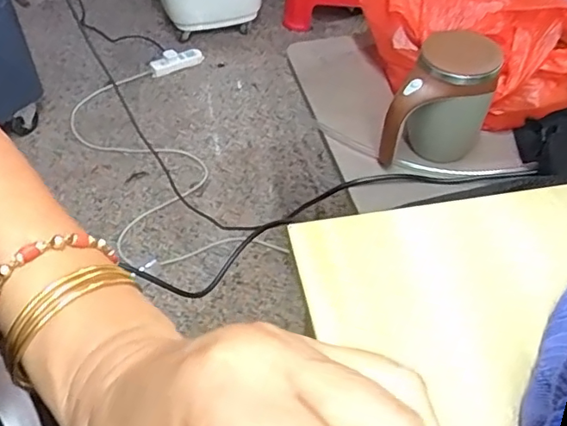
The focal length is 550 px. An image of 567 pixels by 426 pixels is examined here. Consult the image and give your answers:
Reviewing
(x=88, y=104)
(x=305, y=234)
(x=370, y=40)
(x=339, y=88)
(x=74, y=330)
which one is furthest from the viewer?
(x=88, y=104)

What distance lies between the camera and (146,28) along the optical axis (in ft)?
6.060

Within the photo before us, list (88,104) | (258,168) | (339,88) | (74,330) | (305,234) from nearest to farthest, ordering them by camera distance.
(74,330) → (305,234) → (339,88) → (258,168) → (88,104)

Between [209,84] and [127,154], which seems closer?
[127,154]

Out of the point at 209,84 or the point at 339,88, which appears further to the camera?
the point at 209,84

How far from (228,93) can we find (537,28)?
42.71 inches

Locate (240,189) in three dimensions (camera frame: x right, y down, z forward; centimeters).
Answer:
(-10.6, -5.9, 137.0)

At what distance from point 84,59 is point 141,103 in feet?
0.969

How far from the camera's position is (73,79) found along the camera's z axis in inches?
68.25

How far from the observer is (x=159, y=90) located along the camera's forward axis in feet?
5.388

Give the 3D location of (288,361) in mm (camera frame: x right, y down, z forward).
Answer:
(1, 41, 151)

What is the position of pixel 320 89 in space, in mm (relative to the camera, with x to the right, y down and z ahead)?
(53, -175, 777)

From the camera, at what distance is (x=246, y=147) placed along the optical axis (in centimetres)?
149.3

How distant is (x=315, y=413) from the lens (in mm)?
143

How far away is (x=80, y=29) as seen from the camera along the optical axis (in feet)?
5.812

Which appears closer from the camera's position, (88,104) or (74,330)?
(74,330)

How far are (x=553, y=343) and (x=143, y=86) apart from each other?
1528 millimetres

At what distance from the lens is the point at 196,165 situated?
1423 millimetres

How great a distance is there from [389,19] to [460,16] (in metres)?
0.092

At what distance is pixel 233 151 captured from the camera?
146.8 cm

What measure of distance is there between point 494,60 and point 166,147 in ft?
3.366

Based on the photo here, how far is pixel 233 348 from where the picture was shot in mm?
151

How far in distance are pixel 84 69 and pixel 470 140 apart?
1.390 meters
